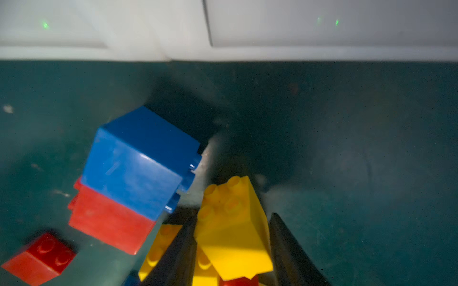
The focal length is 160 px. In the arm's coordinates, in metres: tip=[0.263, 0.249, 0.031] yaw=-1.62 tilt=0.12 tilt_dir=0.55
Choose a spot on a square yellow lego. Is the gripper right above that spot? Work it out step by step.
Square yellow lego: pixel (231, 232)
Where the gripper would land: (227, 225)
Error right in the picture ≈ 0.003 m
Error up in the picture ≈ 0.009 m (measured in the arm's xy plane; from this camera angle, the point appears below the landing spot)
Picture right, in the arm's axes = (cos(yaw), sin(yaw)) = (cos(-1.62), sin(-1.62)) = (-0.049, -0.999)
Picture up, in the arm's axes = (-sin(yaw), cos(yaw)) = (0.999, -0.049)
Move = error right × picture right + error up × picture up = 0.003 × (-0.049, -0.999) + 0.009 × (0.999, -0.049) = (0.009, -0.003) m
Target = tip + move = (0.263, 0.249) + (0.009, -0.003) = (0.272, 0.246) m
Length of the move = √(0.009² + (-0.003)²) = 0.009 m
Lined up (within 0.02 m)? 0.009 < 0.02, so yes
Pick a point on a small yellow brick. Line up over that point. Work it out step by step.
Small yellow brick: pixel (169, 230)
Where the gripper would land: (227, 225)
Error right in the picture ≈ -0.043 m
Error up in the picture ≈ -0.021 m
Picture right, in the arm's axes = (cos(yaw), sin(yaw)) = (cos(-1.62), sin(-1.62)) = (-0.049, -0.999)
Picture up, in the arm's axes = (-sin(yaw), cos(yaw)) = (0.999, -0.049)
Move = error right × picture right + error up × picture up = -0.043 × (-0.049, -0.999) + (-0.021) × (0.999, -0.049) = (-0.019, 0.044) m
Target = tip + move = (0.263, 0.249) + (-0.019, 0.044) = (0.244, 0.293) m
Length of the move = √((-0.019)² + 0.044²) = 0.048 m
Lined up before moving (within 0.02 m)? 0.048 ≥ 0.02, so no
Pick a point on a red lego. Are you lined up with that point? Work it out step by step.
Red lego: pixel (39, 263)
Where the gripper would land: (227, 225)
Error right in the picture ≈ -0.149 m
Error up in the picture ≈ -0.055 m
Picture right, in the arm's axes = (cos(yaw), sin(yaw)) = (cos(-1.62), sin(-1.62)) = (-0.049, -0.999)
Picture up, in the arm's axes = (-sin(yaw), cos(yaw)) = (0.999, -0.049)
Move = error right × picture right + error up × picture up = -0.149 × (-0.049, -0.999) + (-0.055) × (0.999, -0.049) = (-0.048, 0.152) m
Target = tip + move = (0.263, 0.249) + (-0.048, 0.152) = (0.215, 0.401) m
Length of the move = √((-0.048)² + 0.152²) = 0.159 m
Lined up (within 0.02 m)? 0.159 ≥ 0.02, so no
